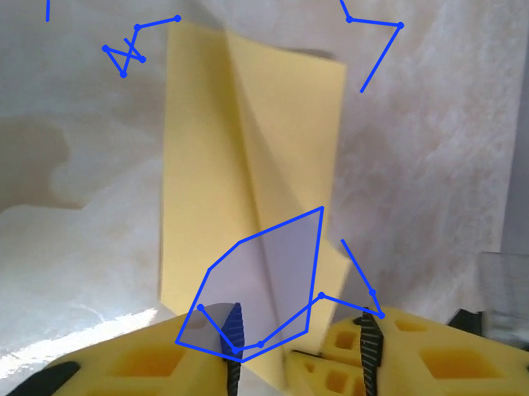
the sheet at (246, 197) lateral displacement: left by 2.4 cm
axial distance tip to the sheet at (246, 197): 8.1 cm
